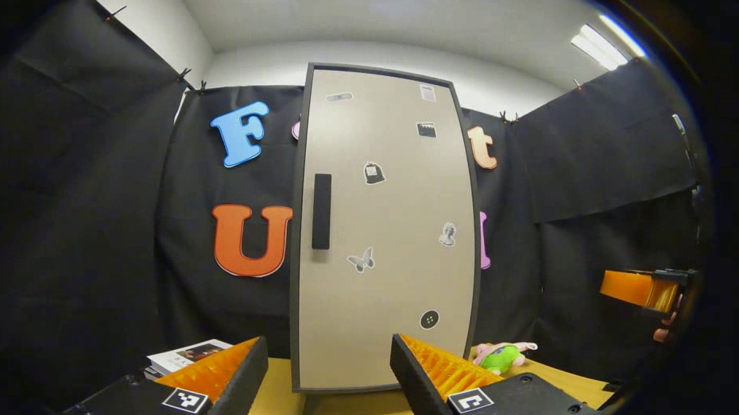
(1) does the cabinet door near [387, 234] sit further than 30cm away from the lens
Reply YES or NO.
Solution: YES
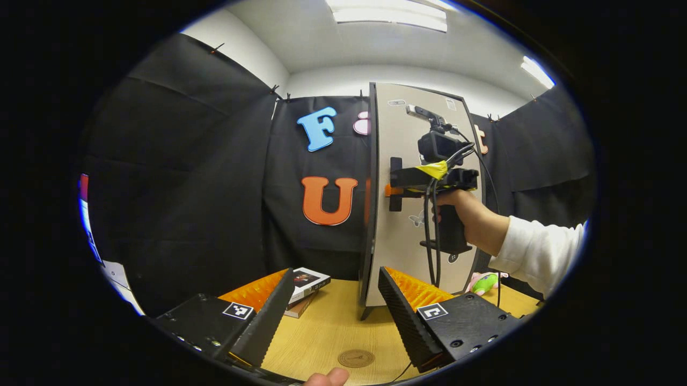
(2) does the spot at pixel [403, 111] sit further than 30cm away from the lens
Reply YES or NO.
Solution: YES
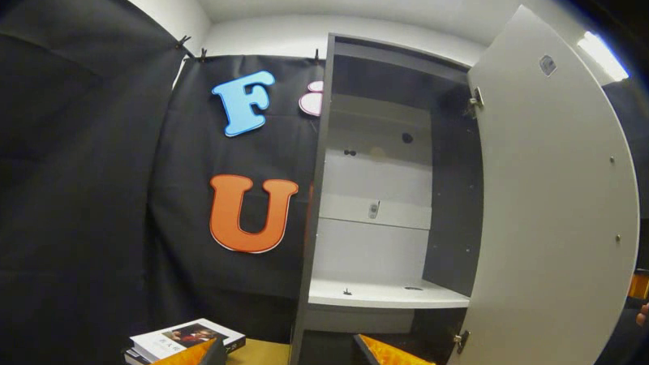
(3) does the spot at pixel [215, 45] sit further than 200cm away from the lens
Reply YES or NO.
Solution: NO
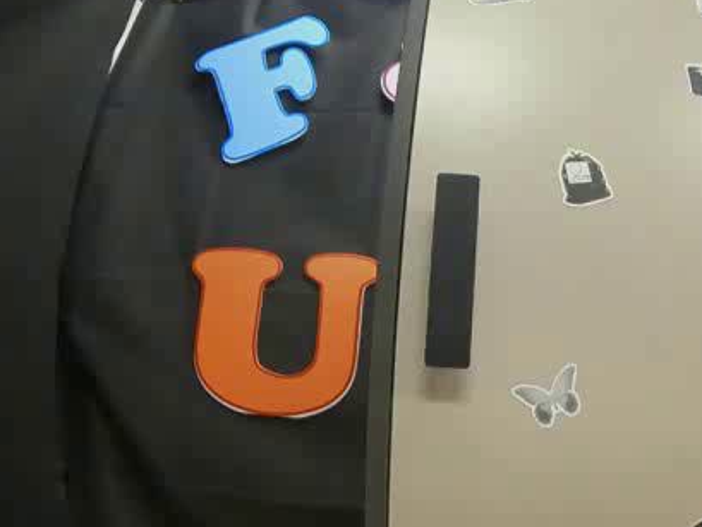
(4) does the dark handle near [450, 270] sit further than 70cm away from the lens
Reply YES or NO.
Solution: NO
